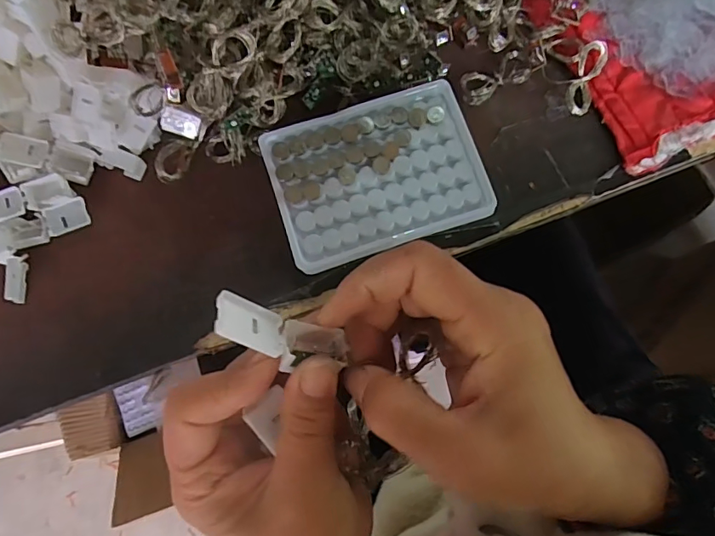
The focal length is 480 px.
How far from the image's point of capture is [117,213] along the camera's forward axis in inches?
12.94

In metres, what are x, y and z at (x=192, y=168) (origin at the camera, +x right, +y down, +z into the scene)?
(-0.115, -0.069, 0.337)

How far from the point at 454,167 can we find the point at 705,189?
2.185ft

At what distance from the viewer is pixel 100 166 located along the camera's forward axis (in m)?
0.337

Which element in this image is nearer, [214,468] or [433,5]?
[214,468]

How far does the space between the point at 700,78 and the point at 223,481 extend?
0.394 meters

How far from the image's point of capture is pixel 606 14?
34.5 cm

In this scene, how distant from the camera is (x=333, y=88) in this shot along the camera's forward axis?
1.128 feet

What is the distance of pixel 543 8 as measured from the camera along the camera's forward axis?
0.347 meters

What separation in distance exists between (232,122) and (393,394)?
21.3 centimetres

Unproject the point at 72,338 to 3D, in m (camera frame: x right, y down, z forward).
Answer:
(-0.185, 0.046, 0.314)

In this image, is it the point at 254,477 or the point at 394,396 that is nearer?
the point at 394,396

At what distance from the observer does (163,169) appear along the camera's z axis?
1.058ft

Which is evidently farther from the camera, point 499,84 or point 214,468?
point 499,84

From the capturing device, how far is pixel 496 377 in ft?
0.545

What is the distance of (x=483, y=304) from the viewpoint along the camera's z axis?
0.167 metres

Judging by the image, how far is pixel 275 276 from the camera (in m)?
0.339

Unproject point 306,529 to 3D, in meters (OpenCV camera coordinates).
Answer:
(-0.020, 0.102, 0.188)

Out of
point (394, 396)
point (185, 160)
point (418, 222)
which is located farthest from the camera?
point (185, 160)

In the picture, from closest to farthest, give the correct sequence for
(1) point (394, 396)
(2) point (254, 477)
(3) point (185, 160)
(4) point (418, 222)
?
1. (1) point (394, 396)
2. (2) point (254, 477)
3. (4) point (418, 222)
4. (3) point (185, 160)

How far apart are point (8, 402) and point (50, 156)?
0.163 meters

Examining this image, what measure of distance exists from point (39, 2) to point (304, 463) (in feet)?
0.939

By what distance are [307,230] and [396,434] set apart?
0.537 feet
